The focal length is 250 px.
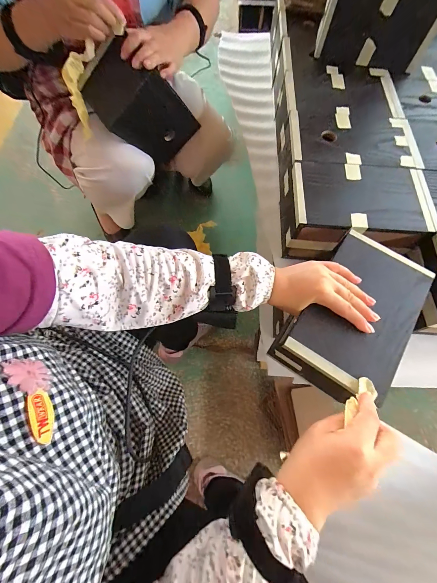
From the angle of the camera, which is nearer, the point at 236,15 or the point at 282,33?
the point at 282,33

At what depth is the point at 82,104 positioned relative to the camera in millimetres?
477

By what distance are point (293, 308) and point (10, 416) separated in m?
0.31

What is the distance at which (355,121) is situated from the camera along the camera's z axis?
0.49 metres

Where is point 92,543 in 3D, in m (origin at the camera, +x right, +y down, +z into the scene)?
(-0.093, 0.185, 0.183)

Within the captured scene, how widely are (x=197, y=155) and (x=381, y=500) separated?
104.0 cm

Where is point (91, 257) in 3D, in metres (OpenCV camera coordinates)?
(-0.135, -0.036, 0.264)

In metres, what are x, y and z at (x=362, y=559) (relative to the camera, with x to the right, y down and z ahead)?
(0.301, 0.559, 0.519)

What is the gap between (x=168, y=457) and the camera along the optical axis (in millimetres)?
380

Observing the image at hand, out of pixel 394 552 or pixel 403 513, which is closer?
pixel 394 552

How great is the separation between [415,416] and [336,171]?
0.77 meters

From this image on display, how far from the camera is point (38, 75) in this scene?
531mm

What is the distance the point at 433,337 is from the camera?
0.43 meters

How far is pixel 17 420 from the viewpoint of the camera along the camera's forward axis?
0.19 meters

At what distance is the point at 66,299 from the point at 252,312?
24.34 inches

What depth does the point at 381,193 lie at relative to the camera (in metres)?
0.41

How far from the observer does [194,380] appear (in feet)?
2.46

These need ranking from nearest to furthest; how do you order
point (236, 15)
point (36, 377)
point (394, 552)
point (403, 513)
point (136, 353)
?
1. point (36, 377)
2. point (136, 353)
3. point (394, 552)
4. point (403, 513)
5. point (236, 15)

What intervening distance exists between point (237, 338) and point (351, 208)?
50.8 centimetres

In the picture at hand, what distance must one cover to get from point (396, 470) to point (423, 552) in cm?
16.4

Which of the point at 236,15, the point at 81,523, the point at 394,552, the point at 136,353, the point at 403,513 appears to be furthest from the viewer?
the point at 236,15

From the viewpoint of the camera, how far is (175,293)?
0.31 meters
